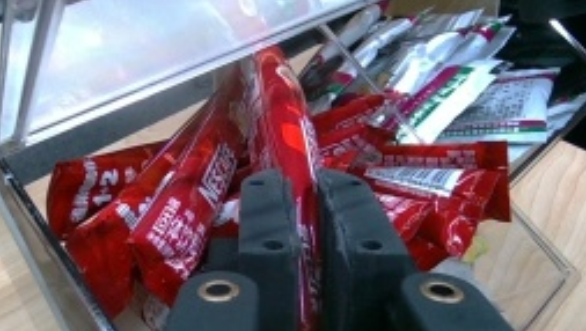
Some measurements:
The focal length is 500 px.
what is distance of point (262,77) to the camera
Maybe 6.2 inches.
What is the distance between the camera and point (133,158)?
Approximately 6.3 inches.
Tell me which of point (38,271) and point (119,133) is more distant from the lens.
Farther: point (119,133)
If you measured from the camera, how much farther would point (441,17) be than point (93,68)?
About 6.4 inches further away.
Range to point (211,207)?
Estimated at 5.7 inches.
